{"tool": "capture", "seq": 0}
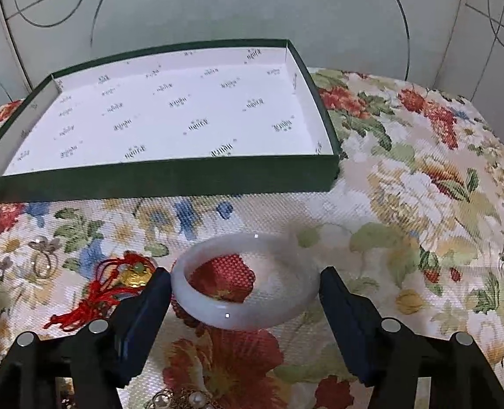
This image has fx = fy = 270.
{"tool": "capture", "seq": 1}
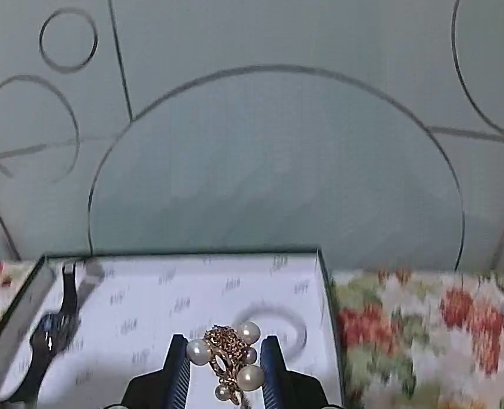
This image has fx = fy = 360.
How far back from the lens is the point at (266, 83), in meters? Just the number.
0.339
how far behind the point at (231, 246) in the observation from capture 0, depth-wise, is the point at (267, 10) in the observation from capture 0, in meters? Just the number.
0.134
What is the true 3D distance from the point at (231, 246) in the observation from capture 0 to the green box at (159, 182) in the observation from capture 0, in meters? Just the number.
0.062
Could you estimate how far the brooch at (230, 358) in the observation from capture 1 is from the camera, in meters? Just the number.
0.120
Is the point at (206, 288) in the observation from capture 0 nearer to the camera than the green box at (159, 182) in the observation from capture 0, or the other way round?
point at (206, 288) in the observation from capture 0
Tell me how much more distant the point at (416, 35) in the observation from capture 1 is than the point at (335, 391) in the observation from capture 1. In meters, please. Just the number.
0.044
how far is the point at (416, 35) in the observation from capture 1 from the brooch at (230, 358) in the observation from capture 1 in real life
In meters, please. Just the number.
0.332
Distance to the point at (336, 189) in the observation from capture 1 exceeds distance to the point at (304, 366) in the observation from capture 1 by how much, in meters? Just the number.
0.106
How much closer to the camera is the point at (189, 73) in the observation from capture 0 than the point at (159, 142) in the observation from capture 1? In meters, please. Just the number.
0.090
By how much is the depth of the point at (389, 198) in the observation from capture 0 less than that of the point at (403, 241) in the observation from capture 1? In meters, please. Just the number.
0.242
